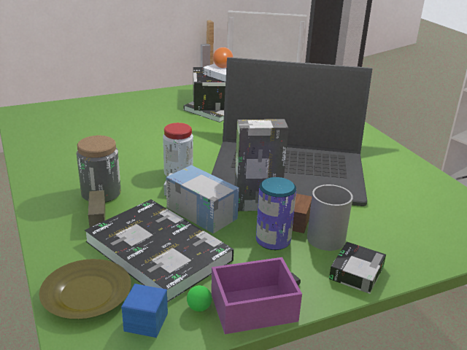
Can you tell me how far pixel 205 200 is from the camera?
1027 mm

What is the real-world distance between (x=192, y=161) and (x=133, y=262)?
1.157ft

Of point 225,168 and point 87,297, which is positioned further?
point 225,168

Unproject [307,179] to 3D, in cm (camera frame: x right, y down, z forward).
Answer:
(16.4, 1.1, 121.9)

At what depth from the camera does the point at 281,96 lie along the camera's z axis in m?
1.317

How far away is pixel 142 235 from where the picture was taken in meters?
0.992

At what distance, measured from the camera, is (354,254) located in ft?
3.151

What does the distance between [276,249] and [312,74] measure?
48.2 centimetres

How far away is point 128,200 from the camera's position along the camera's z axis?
114.1 centimetres

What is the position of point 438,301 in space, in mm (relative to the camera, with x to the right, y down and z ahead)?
(840, 518, 2246)

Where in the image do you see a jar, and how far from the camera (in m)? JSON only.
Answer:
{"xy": [98, 166], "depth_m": 1.079}

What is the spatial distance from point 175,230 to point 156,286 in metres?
0.147

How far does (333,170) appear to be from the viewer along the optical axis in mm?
1259

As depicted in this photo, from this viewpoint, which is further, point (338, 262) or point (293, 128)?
point (293, 128)

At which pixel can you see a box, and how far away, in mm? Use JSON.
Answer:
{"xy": [357, 267], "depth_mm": 929}

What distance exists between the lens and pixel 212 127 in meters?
1.469

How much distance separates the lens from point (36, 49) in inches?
123.32

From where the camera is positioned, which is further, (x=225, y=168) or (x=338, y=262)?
(x=225, y=168)

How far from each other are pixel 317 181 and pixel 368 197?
0.382ft
